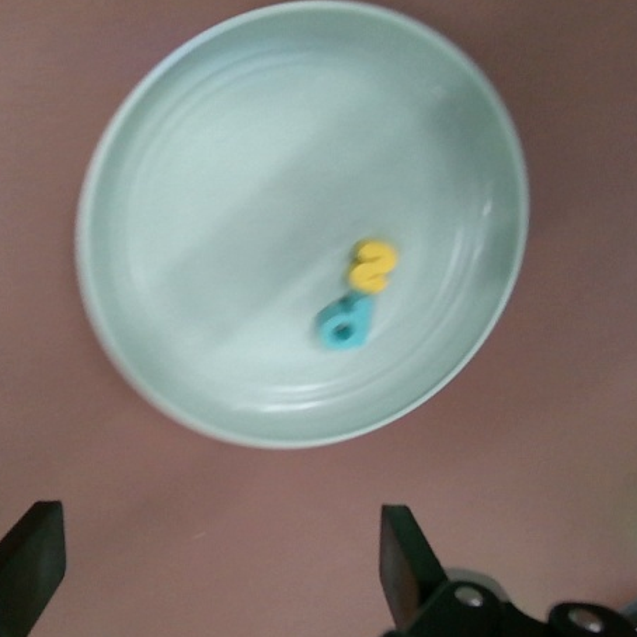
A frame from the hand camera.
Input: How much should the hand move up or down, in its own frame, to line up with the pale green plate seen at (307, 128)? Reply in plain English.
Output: Approximately 13.4 cm up.
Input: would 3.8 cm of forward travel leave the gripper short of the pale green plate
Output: Yep
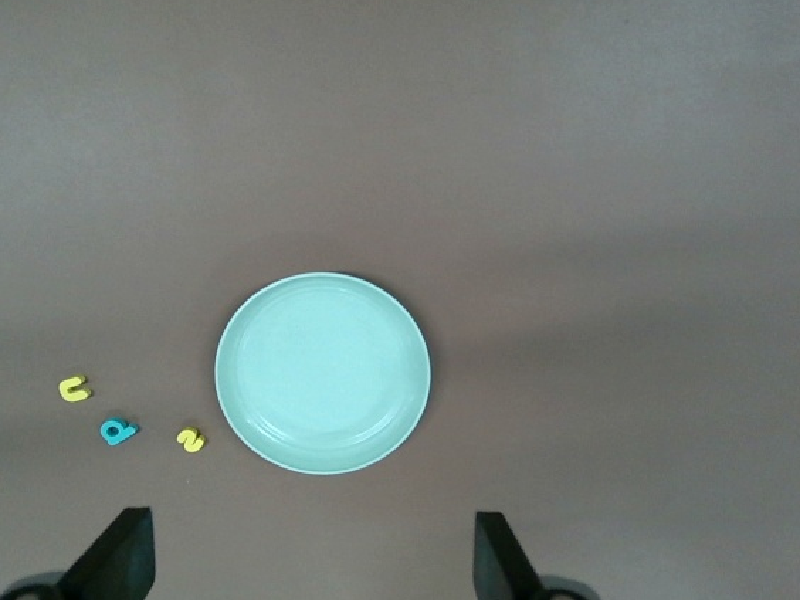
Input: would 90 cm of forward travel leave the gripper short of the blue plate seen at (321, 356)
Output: Nope
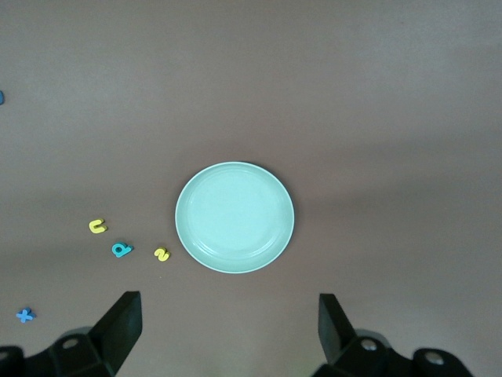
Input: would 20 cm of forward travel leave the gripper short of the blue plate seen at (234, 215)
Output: Yep
